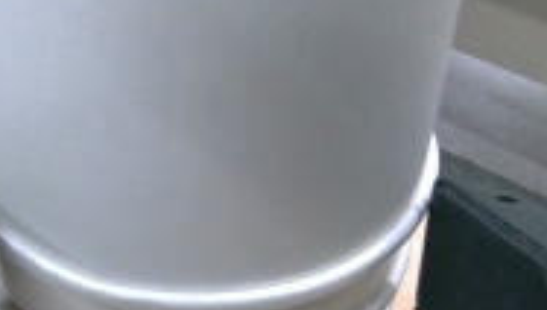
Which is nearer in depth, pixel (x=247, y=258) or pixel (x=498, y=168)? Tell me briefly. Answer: Pixel (x=247, y=258), by the look of it.
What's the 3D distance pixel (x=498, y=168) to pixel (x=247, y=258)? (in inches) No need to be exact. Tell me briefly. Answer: 65 in
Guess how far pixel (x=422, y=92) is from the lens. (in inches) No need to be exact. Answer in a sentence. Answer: Pixel (x=422, y=92) sits about 3 in away.
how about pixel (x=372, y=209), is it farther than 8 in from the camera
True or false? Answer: false
